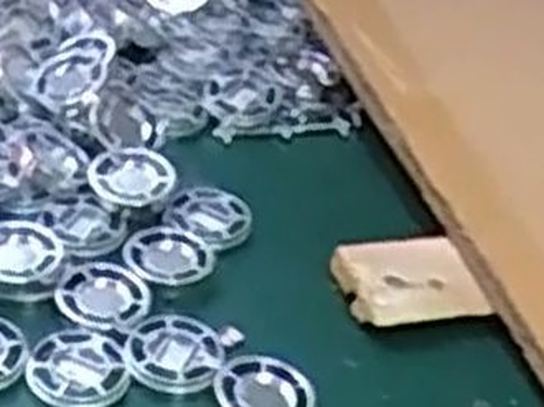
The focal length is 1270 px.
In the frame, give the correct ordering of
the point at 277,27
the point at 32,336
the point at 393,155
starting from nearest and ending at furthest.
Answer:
1. the point at 32,336
2. the point at 393,155
3. the point at 277,27

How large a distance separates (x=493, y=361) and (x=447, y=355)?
0.019m

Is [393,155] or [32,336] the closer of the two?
[32,336]

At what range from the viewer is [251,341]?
0.525m

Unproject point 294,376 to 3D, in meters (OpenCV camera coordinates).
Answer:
(0.008, 0.067, 0.499)

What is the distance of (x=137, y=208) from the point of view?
570 mm

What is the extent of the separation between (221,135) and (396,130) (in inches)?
3.56

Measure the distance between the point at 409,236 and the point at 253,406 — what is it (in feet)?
0.448

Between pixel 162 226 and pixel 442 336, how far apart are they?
131 mm

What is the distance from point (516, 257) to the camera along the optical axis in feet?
1.933

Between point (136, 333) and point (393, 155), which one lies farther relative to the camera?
point (393, 155)

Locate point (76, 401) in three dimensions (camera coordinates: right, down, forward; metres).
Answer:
(-0.075, 0.076, 0.482)

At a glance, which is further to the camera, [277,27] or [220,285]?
[277,27]

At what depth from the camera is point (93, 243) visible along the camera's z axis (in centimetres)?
55.4

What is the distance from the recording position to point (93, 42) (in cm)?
65.7

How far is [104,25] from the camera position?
674mm

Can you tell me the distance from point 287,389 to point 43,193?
0.505 feet

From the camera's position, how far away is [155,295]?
53.4 centimetres

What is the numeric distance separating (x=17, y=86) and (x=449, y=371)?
10.18 inches

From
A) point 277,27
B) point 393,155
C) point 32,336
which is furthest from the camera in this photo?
point 277,27

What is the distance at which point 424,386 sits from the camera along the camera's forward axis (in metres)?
0.524

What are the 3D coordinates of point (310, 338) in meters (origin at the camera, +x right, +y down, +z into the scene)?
(0.016, 0.057, 0.536)

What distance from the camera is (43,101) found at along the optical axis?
62.4cm
